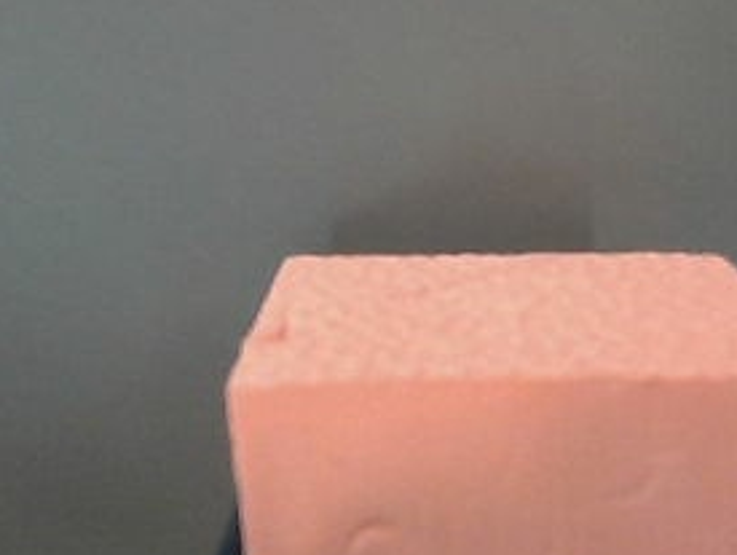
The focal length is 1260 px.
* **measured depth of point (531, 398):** 11.8 centimetres.
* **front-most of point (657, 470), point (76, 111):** Point (657, 470).
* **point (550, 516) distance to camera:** 11.9 centimetres.
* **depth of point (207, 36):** 18.1 centimetres.
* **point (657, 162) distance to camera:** 18.2 centimetres.
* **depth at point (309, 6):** 17.9 centimetres.
